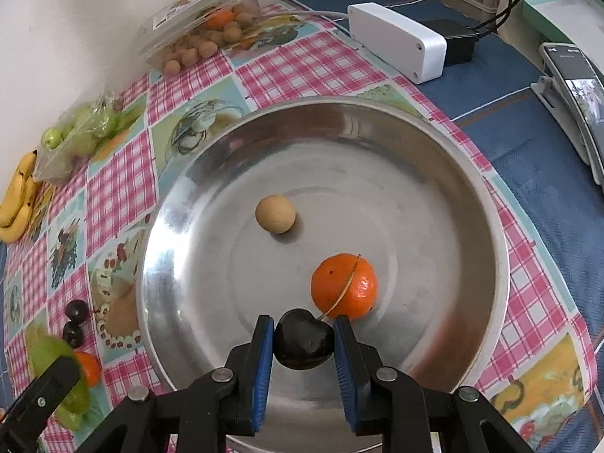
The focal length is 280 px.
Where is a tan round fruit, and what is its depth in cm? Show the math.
Pixel: (275, 214)
Edge pixels: (269, 195), (282, 234)
Size in pixels = sqrt((282 - 269)^2 + (234 - 195)^2) = 41 px
Real size: about 2.6 cm
Distance from the camera = focal length * real size / size in pixels = 280 * 2.6 / 41 = 17.8 cm
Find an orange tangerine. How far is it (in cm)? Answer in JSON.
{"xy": [340, 284], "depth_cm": 13.4}
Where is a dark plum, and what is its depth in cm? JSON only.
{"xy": [304, 344], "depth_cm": 10.8}
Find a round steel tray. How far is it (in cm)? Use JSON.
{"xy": [458, 178], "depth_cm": 13.5}
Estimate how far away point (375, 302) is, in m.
0.157
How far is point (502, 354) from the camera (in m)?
0.124
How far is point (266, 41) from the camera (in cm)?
26.4
